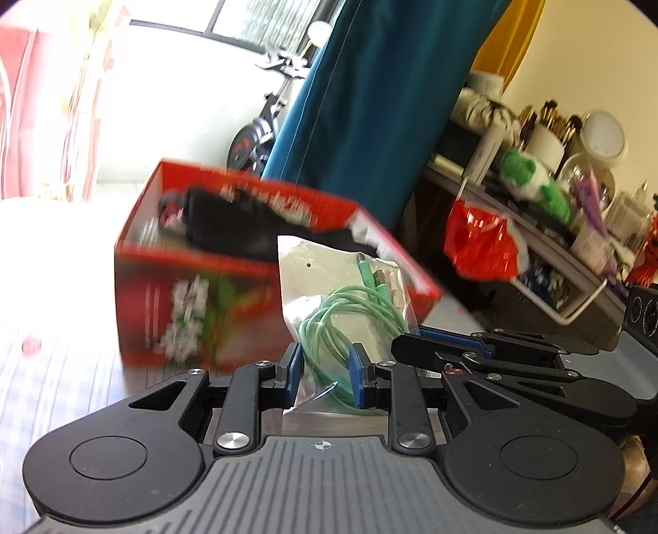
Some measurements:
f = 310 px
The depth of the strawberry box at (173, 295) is 20.7 cm.
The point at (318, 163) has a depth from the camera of 53.9 cm.
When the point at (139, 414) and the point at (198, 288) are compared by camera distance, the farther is the point at (198, 288).
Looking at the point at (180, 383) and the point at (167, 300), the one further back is the point at (167, 300).
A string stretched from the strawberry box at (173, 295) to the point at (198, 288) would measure 2.1 cm.
